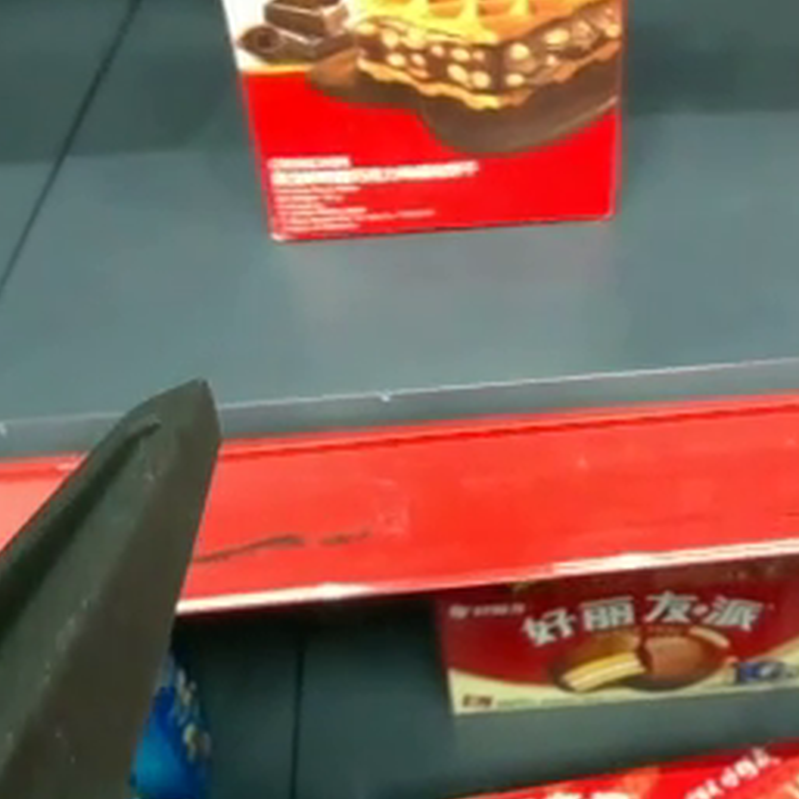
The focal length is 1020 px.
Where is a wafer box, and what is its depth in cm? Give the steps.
Position in the image: (418, 1)
Edges: (237, 65), (620, 65)
Apparent size = 620 - 237 = 383 px
Actual size: about 10.4 cm
Depth = focal length * actual size / apparent size = 1020 * 10.4 / 383 = 27.7 cm
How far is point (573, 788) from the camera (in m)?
0.52
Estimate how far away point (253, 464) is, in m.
0.24
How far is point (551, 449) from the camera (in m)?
0.25
